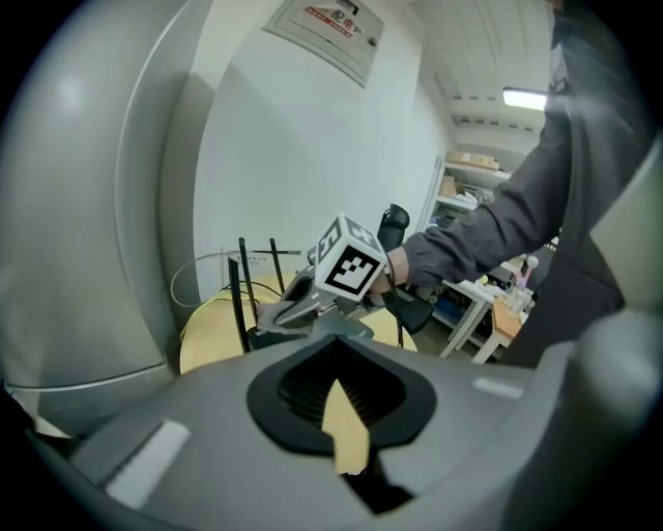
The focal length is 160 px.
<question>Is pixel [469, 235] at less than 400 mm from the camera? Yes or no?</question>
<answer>Yes</answer>
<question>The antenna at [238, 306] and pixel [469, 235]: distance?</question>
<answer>Roughly 340 mm</answer>
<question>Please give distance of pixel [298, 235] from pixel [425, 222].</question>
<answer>Roughly 1488 mm</answer>
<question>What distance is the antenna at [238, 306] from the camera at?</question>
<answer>Roughly 190 mm</answer>
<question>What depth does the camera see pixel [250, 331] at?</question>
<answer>Roughly 270 mm</answer>
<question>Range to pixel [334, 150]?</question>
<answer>Roughly 543 mm</answer>
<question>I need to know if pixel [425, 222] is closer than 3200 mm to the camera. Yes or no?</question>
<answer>Yes</answer>
